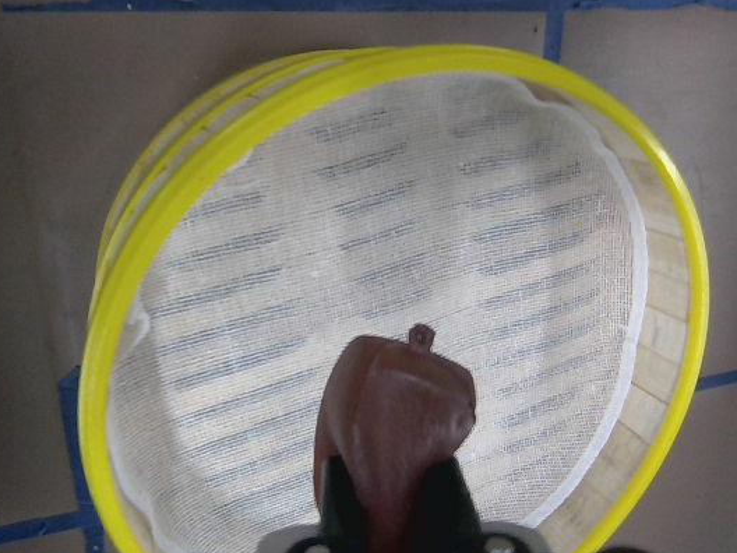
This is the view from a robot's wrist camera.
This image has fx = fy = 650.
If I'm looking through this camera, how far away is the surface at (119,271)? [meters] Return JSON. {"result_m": 0.17}
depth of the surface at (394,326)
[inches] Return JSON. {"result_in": 10}
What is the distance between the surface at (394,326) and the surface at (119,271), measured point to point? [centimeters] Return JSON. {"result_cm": 11}
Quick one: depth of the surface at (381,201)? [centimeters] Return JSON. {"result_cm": 23}
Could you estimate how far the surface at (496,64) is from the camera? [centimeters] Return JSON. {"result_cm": 19}
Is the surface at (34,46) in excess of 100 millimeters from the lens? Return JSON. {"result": true}
